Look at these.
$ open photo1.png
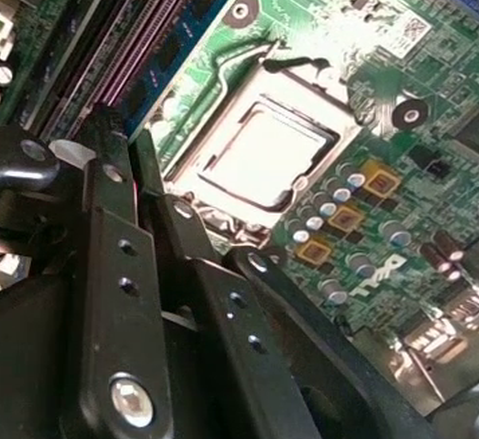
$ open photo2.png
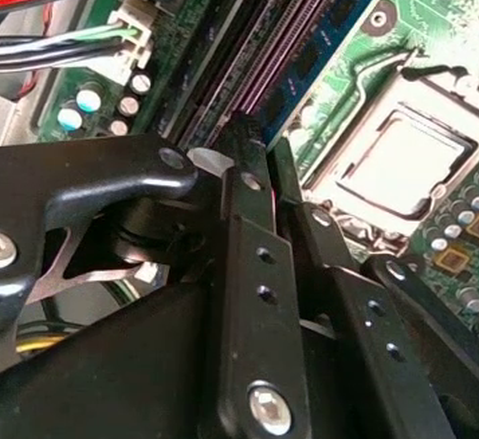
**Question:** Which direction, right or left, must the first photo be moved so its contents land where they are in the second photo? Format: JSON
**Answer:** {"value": "right"}

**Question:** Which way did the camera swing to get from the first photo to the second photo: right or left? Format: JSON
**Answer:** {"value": "left"}

